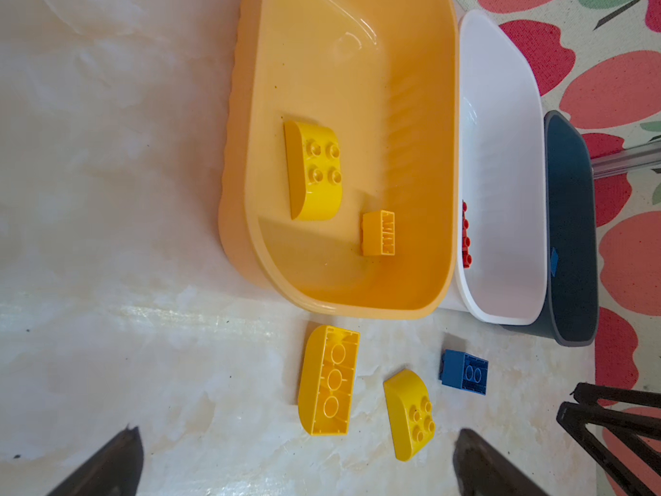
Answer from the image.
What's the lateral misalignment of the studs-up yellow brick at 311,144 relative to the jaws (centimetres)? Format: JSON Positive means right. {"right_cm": 1.2}
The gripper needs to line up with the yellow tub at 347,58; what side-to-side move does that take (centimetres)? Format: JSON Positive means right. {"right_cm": 4.5}
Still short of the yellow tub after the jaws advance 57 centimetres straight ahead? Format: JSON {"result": false}
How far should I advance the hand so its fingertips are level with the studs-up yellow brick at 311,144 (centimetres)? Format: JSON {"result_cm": 16.0}
